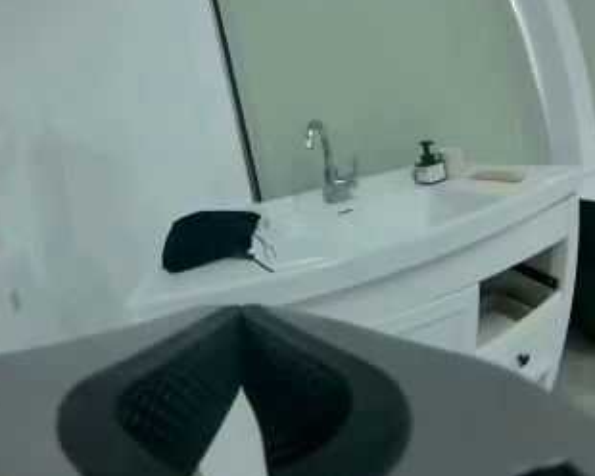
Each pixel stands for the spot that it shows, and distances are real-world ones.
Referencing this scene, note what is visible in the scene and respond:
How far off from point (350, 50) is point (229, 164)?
25.72 inches

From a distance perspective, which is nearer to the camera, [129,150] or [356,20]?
[129,150]

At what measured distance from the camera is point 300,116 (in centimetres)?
100.0

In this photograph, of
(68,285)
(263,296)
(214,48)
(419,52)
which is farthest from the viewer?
(419,52)

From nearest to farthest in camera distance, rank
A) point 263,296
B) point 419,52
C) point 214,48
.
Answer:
1. point 263,296
2. point 214,48
3. point 419,52

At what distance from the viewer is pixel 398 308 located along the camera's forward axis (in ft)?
1.789

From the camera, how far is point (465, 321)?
0.602m

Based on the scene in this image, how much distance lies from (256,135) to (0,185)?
3.253 ft

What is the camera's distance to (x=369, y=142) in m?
1.076

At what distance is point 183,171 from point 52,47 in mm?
692

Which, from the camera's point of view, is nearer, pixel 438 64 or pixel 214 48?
pixel 214 48

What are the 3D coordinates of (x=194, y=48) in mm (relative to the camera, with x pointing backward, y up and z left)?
(-748, 597, 314)

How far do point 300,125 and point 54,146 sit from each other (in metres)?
0.900

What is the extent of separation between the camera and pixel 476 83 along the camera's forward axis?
111.4 centimetres

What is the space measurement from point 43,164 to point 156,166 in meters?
0.440

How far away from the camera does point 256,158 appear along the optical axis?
1012 millimetres

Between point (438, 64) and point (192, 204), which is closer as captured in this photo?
point (192, 204)

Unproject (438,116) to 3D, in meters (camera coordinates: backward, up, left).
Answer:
(-1.109, 0.471, -0.605)

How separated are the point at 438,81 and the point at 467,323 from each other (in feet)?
3.169

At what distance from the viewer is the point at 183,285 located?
1.769 ft

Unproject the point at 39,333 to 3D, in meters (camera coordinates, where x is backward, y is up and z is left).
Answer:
(-0.757, -0.380, 0.832)

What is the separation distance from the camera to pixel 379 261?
0.489m

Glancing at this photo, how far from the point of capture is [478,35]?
1.063 metres
